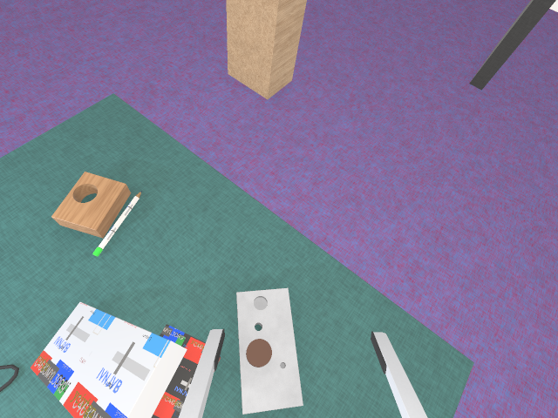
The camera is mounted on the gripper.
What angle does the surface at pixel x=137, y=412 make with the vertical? ~43 degrees.
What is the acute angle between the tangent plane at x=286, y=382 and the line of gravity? ~90 degrees.
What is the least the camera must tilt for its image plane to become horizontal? ~30 degrees.
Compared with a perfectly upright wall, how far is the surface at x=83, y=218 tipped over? ~90 degrees.
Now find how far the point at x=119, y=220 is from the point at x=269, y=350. ~13 inches.
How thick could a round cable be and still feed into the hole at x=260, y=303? ~1 inch.
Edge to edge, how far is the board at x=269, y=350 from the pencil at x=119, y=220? ~9 inches.
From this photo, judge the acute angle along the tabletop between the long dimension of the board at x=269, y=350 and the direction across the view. ~83 degrees.
